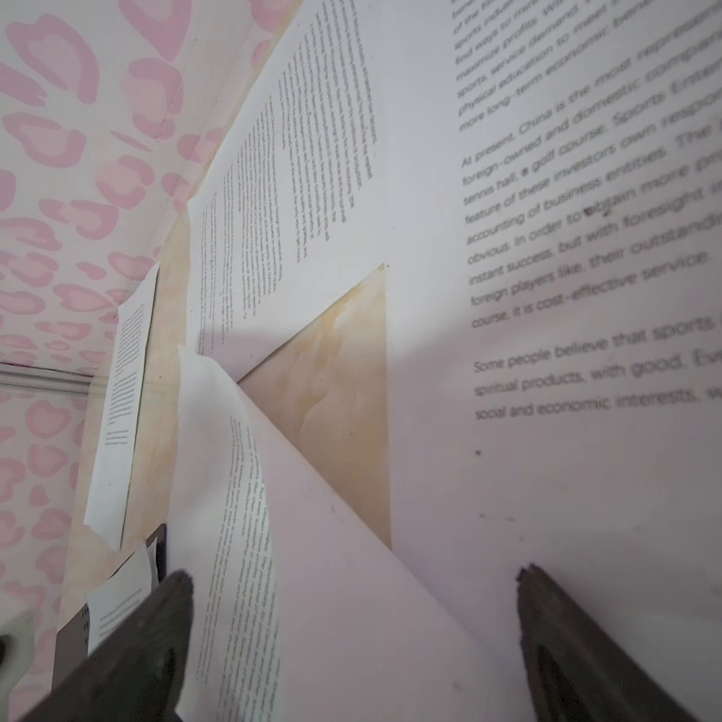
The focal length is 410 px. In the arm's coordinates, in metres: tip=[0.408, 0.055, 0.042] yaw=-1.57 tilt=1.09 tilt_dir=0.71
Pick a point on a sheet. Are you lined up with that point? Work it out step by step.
Sheet: pixel (660, 277)
Going straight down, the gripper lands at: (446, 572)
Error right in the image ≈ 0.062 m
Error up in the image ≈ 0.063 m
Image right, in the arm's axes = (cos(yaw), sin(yaw)) = (cos(-1.57), sin(-1.57)) = (0.001, -1.000)
Image up, in the arm's axes = (-sin(yaw), cos(yaw)) = (1.000, 0.001)
Move = error right · image right + error up · image up = 0.062 · (0.001, -1.000) + 0.063 · (1.000, 0.001) = (0.063, -0.062) m
Target = tip + move = (0.408, 0.055) + (0.063, -0.062) = (0.471, -0.007) m
Length of the move = √(0.063² + (-0.062)²) = 0.088 m
Lined up (within 0.02 m)? 0.088 ≥ 0.02, so no
